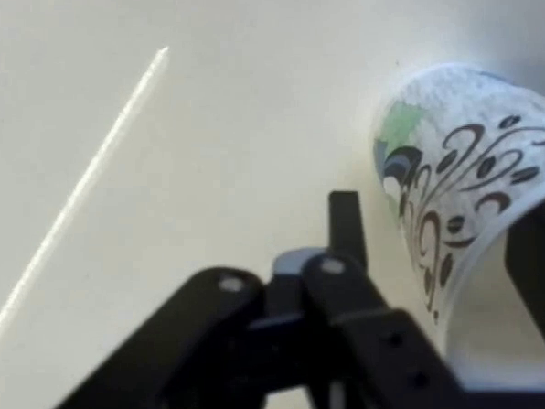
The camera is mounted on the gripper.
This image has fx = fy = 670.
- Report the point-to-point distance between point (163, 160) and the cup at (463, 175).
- approximately 137 mm
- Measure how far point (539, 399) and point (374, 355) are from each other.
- approximately 24 mm
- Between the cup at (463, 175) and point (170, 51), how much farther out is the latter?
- approximately 75 mm
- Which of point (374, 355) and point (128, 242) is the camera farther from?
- point (128, 242)
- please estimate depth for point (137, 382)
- approximately 97 mm
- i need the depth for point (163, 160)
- approximately 276 mm
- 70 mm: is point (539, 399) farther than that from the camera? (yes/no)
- yes
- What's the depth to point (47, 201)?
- approximately 276 mm
